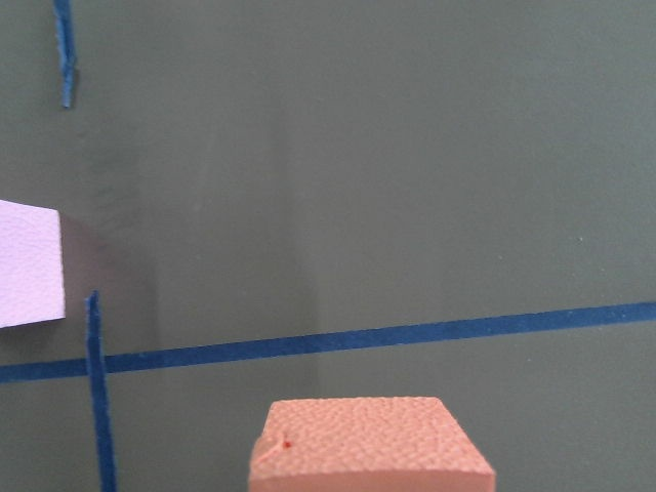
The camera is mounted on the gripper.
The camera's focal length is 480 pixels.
the surface at 31,298 distance from lens	24.1cm.
the surface at 81,391 depth	26.4cm.
depth reading for the surface at 293,175	26.3cm.
distance from camera to the surface at 279,207	26.3cm.
distance between the surface at 584,400 and the surface at 31,298	29.1cm.
